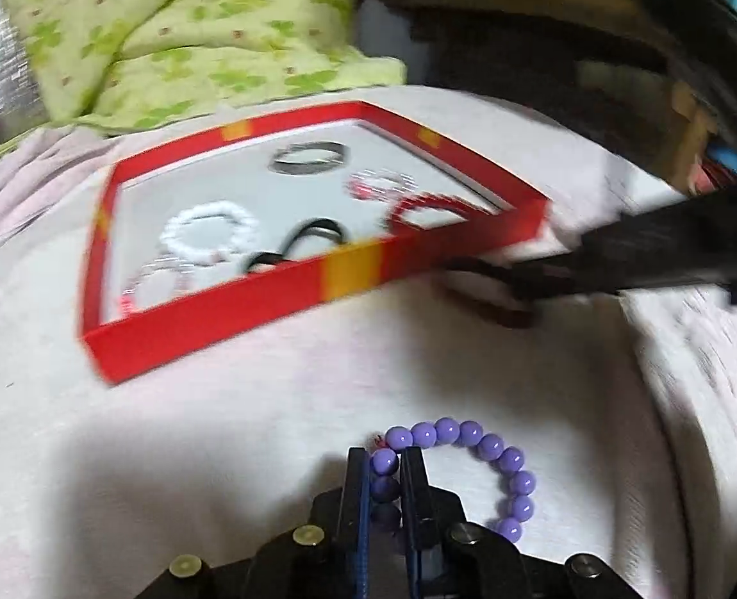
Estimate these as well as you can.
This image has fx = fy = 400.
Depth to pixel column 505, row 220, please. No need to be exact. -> 21 centimeters.
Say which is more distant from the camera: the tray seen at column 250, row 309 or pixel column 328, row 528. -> The tray seen at column 250, row 309.
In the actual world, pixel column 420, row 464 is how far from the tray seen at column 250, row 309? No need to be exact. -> 10 centimeters.
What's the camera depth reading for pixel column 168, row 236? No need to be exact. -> 23 centimeters.
